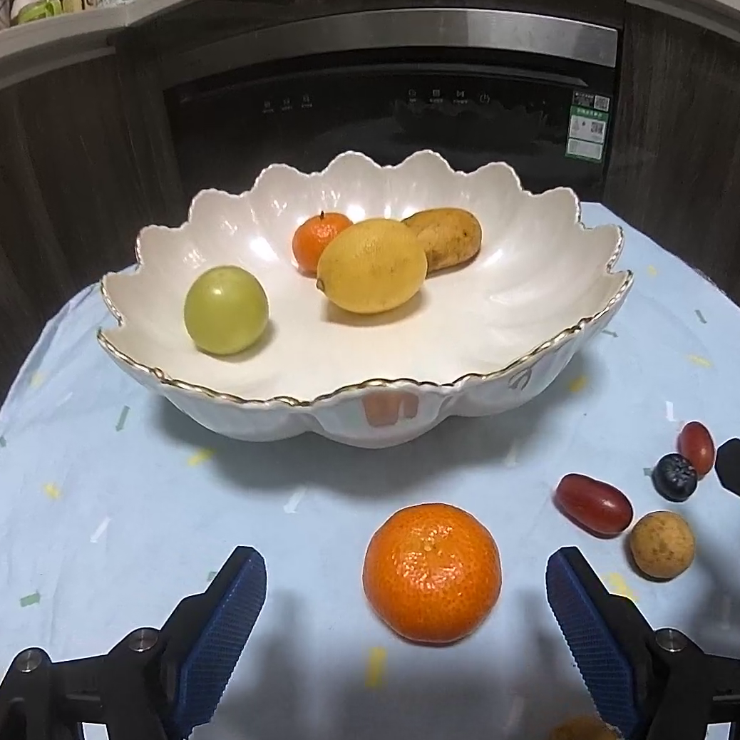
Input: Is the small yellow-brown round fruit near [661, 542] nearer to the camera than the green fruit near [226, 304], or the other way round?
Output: small yellow-brown round fruit
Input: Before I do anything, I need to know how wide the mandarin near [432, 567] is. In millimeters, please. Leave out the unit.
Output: 44
